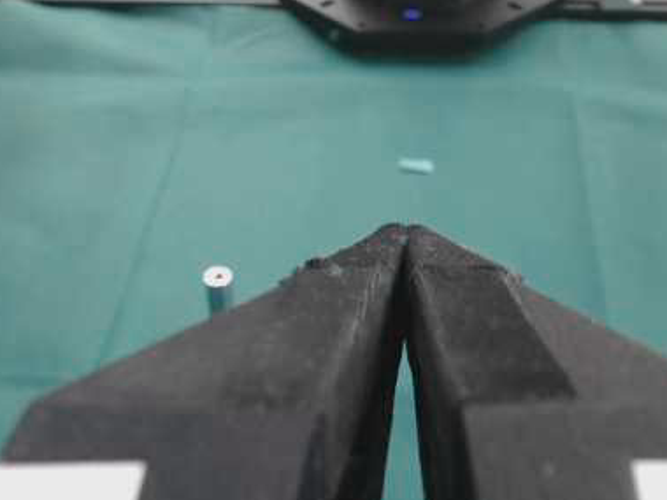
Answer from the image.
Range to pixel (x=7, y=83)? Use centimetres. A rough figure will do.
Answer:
70
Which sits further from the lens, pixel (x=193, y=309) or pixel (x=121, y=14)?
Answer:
pixel (x=121, y=14)
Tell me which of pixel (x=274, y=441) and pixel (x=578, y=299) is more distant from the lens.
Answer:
pixel (x=578, y=299)
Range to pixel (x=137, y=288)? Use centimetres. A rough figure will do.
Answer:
56
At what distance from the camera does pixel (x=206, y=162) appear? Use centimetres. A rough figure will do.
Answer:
64
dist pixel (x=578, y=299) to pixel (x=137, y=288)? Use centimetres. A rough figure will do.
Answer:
22
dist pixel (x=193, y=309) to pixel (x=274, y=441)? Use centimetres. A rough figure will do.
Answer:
49
